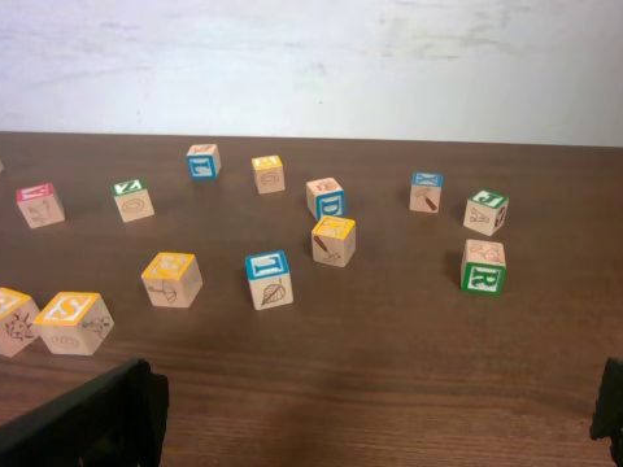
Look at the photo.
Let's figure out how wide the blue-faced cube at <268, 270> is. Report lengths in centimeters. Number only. 2.9
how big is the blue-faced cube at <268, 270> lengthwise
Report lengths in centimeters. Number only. 4.1
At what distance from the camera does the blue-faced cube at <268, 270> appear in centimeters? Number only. 31.4
